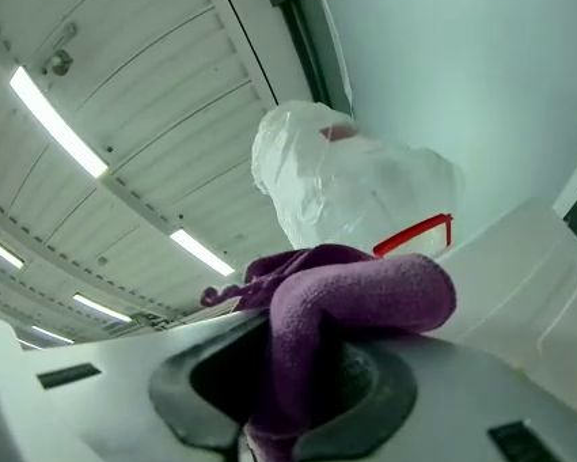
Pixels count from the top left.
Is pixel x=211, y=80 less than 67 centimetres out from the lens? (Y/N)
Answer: N
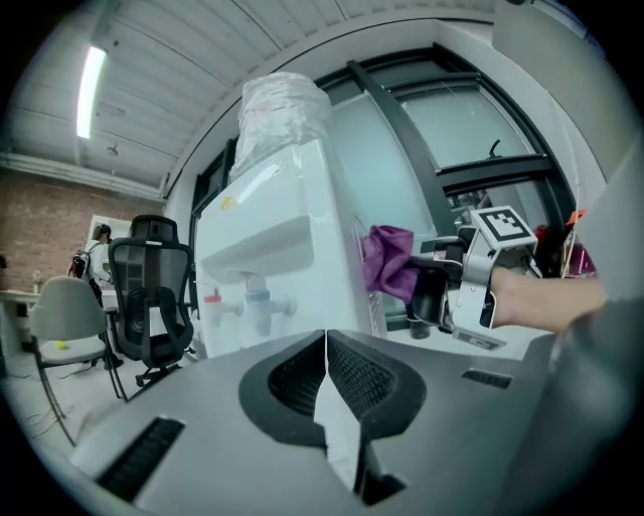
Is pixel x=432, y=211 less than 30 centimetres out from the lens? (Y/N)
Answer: N
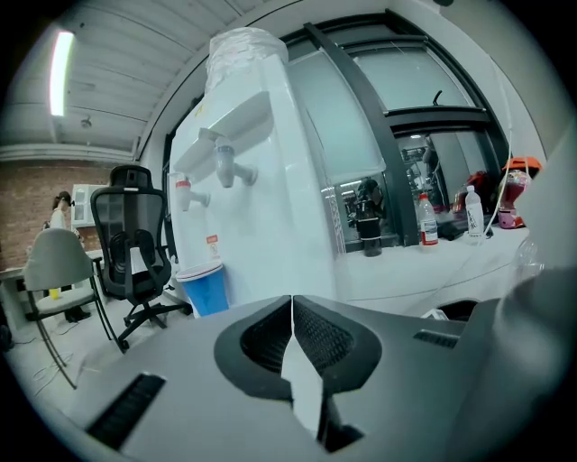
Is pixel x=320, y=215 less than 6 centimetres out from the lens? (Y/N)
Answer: N
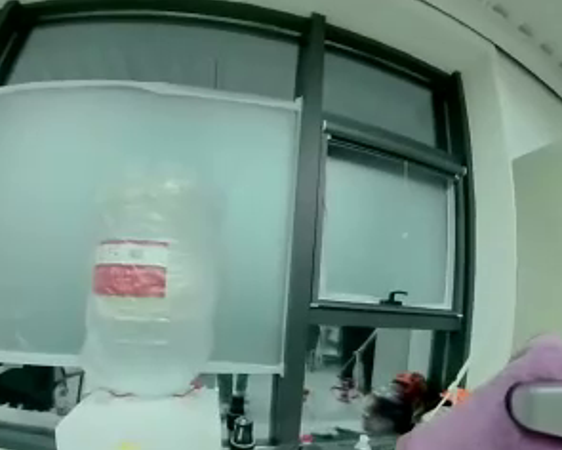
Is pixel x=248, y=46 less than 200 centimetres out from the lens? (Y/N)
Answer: Y
